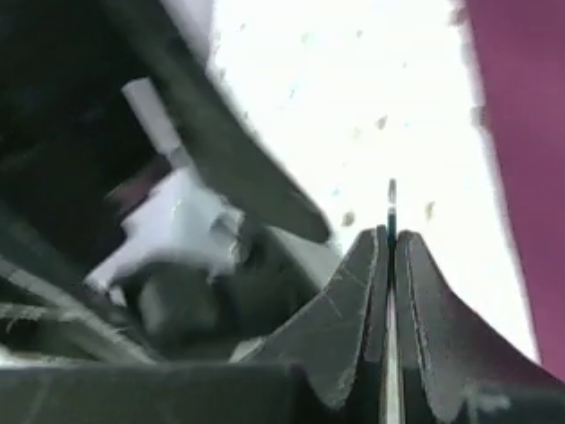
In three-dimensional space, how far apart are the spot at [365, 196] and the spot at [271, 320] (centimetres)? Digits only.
14.0
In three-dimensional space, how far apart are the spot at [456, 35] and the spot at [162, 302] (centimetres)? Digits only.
29.3
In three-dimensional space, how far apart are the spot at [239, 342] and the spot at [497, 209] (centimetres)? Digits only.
26.4
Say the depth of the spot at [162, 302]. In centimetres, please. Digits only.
54.9
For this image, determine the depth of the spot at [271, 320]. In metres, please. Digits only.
0.593
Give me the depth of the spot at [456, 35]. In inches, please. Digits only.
16.0
